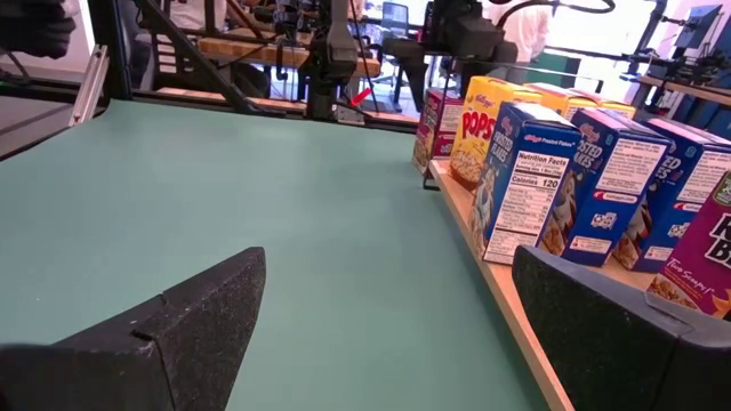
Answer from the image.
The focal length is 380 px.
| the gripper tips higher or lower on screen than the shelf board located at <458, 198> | lower |
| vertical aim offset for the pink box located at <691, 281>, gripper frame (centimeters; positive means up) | -6.9 |
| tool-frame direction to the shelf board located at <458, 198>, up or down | down |
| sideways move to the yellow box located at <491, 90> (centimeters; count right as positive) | 11.6 |
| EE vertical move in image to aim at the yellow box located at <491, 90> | up |
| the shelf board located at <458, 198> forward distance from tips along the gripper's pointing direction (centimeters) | 31.6 |
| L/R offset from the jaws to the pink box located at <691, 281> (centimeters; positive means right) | 19.1 |
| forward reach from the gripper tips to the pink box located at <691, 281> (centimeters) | 10.5 |
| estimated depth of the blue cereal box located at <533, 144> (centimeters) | 26.8 |
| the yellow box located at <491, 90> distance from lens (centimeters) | 38.5 |
